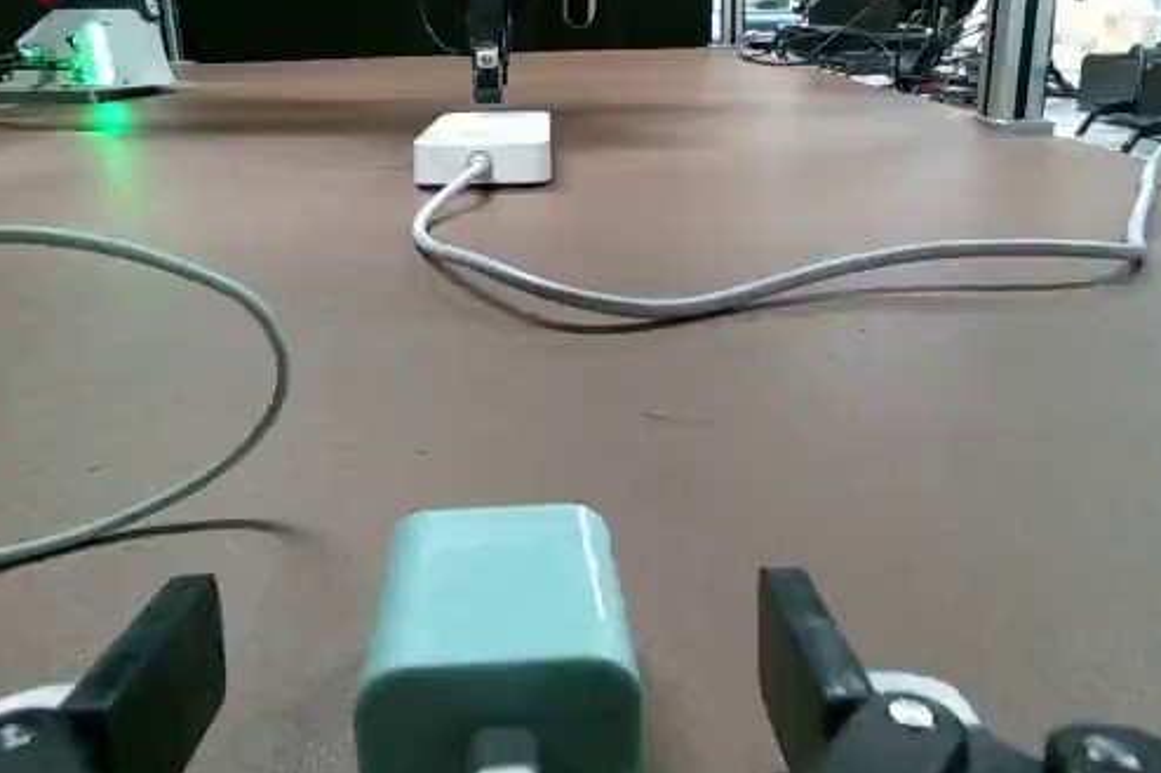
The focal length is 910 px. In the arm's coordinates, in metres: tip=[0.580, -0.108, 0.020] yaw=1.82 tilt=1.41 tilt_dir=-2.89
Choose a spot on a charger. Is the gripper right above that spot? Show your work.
Charger: pixel (501, 633)
Where the gripper would land: (498, 576)
Gap right in the image ~ 0.002 m
Gap up in the image ~ -0.019 m
Image right, in the arm's axes = (cos(yaw), sin(yaw)) = (cos(1.82), sin(1.82)) = (-0.247, 0.969)
Image up, in the arm's axes = (-sin(yaw), cos(yaw)) = (-0.969, -0.247)
Move = gap right * image right + gap up * image up = 0.002 * (-0.247, 0.969) + (-0.019) * (-0.969, -0.247) = (0.018, 0.007) m
Goal = tip + move = (0.580, -0.108) + (0.018, 0.007) = (0.598, -0.101) m
Length of the move = sqrt(0.018**2 + 0.007**2) = 0.019 m
Lined up (within 0.02 m)? 0.019 < 0.02, so yes
